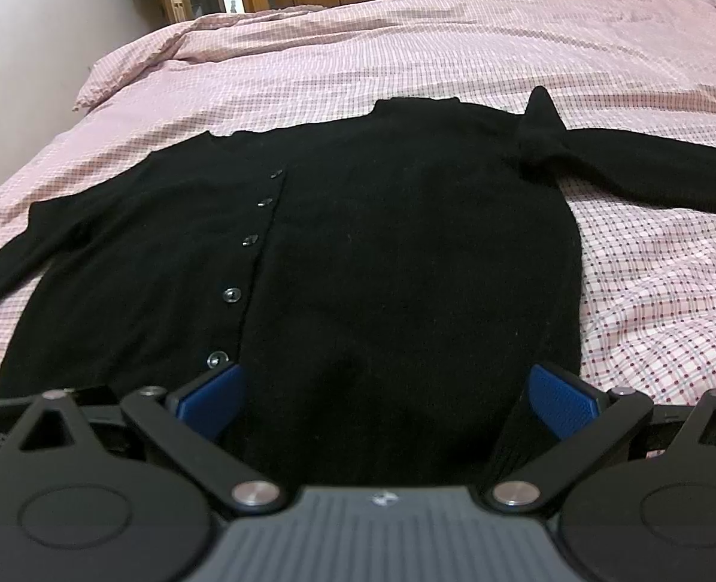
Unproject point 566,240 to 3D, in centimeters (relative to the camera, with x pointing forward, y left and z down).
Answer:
(25.8, -13.3, -3.1)

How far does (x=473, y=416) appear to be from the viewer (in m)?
0.193

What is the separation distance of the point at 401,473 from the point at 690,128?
17.45 inches

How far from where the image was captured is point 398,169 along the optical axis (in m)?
0.354

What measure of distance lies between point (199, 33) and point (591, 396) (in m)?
1.291

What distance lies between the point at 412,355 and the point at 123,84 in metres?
1.200

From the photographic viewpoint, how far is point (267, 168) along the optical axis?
1.339 ft

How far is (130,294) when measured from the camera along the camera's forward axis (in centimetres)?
29.9

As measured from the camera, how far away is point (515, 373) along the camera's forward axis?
20.1 cm

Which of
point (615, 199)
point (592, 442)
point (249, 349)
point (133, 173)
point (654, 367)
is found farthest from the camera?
point (133, 173)

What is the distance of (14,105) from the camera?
1.387 metres

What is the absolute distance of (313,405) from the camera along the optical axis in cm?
21.0

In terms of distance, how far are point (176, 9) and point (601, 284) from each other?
9.961 ft

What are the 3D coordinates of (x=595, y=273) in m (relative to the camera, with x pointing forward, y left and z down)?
(0.249, -0.149, -0.009)

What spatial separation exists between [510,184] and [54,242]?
0.429 metres

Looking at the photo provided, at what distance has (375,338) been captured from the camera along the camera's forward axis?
23.4 cm

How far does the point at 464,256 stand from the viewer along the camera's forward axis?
26.6 cm

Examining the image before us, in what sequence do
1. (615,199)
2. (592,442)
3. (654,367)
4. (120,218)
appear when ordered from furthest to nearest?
(120,218) > (615,199) > (654,367) > (592,442)

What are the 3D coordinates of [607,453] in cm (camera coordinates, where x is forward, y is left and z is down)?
(6.4, -4.2, 2.9)

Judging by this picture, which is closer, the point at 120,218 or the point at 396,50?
the point at 120,218

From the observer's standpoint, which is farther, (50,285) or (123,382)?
(50,285)

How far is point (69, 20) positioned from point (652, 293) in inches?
103.82

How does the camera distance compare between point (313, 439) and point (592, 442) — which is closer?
point (592, 442)
